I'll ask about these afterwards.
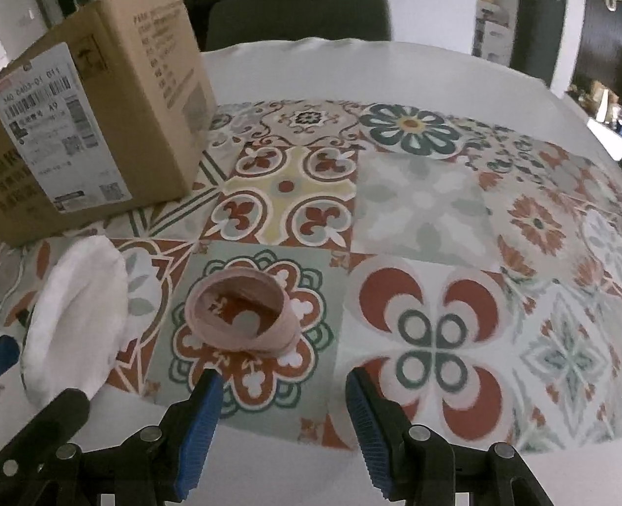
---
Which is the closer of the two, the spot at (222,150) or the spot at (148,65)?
the spot at (148,65)
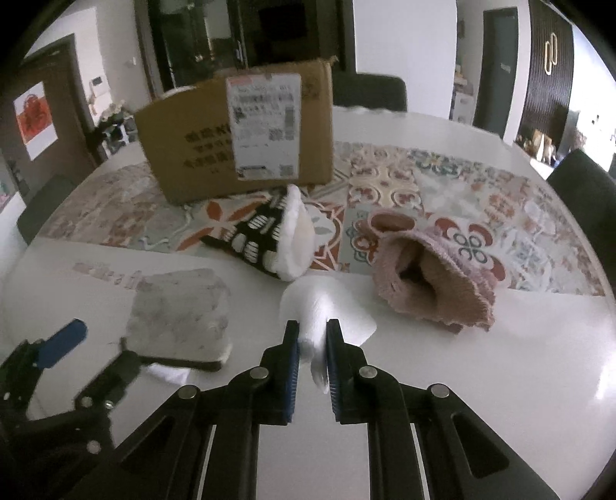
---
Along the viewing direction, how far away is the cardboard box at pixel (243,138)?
9.0 inches
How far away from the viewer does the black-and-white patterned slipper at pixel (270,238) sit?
6.6 inches
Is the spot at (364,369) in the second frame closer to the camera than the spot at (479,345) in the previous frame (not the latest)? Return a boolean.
true
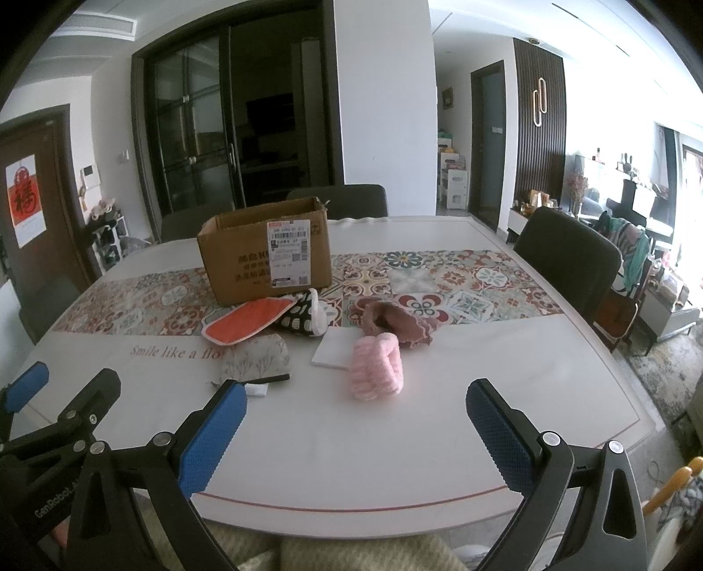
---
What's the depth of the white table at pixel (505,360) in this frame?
13.5 inches
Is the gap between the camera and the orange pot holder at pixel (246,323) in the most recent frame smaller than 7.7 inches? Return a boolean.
false
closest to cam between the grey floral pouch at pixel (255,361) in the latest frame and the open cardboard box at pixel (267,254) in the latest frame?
the grey floral pouch
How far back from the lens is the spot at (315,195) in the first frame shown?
7.7 inches
